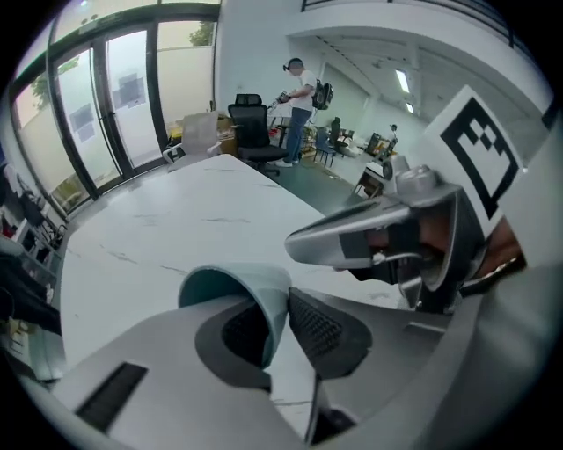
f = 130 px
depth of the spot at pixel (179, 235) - 228 mm.
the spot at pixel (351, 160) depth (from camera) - 3384 mm.
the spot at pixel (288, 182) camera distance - 2028 mm.
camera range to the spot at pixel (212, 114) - 1102 mm.
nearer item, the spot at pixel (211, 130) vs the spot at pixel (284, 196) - The spot at pixel (284, 196).
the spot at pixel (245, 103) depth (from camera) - 1296 mm.
